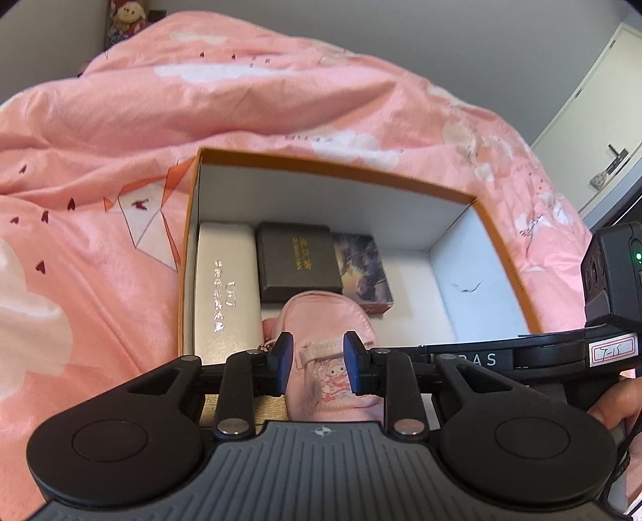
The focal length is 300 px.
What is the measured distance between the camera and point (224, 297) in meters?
0.236

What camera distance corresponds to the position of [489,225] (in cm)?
29.5

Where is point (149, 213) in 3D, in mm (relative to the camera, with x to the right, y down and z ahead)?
(-171, -54, 260)

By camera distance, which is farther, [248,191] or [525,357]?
[248,191]

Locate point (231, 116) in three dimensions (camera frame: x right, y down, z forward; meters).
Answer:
(-0.113, -0.190, 0.330)

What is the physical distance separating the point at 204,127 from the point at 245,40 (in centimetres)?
46.7

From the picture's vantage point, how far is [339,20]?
1.328m

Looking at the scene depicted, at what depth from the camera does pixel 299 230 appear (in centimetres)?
29.6

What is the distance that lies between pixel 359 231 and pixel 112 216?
0.263m

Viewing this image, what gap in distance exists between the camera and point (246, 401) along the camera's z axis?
0.071 metres

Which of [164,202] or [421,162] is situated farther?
[421,162]

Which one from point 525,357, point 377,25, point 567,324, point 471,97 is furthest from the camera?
point 471,97

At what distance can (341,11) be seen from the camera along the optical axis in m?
1.273

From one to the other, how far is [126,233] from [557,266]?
66.6cm

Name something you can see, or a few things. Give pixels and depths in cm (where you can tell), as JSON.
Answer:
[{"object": "picture-printed box", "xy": [363, 273], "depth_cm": 30.8}, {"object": "long white case", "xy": [225, 289], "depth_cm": 23.9}, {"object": "white cupboard", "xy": [602, 112]}, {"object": "small pink pouch", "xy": [327, 321], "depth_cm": 22.9}, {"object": "pink patterned duvet", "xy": [120, 120], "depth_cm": 25.7}, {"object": "open orange-rimmed box", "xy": [329, 170], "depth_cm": 24.8}]

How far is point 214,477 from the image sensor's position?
1.71 inches

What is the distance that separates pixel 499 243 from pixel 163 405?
1.062 ft

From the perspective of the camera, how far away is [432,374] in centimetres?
9.1
